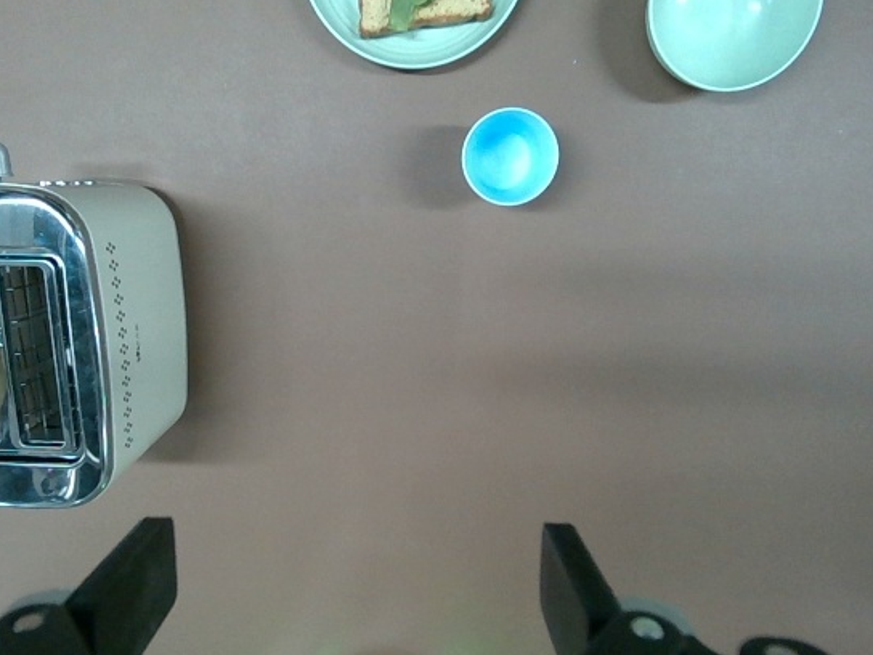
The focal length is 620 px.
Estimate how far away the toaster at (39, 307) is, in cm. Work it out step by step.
Physical size ~ 24.4 cm
Endpoints: (28, 184), (59, 505)
Apparent size = sqrt((59 - 28)**2 + (505 - 184)**2) = 322 px
Depth = focal length * physical size / apparent size = 620 * 24.4 / 322 = 47.0 cm
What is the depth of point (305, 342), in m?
0.63
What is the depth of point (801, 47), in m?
0.50
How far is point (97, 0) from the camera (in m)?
0.57
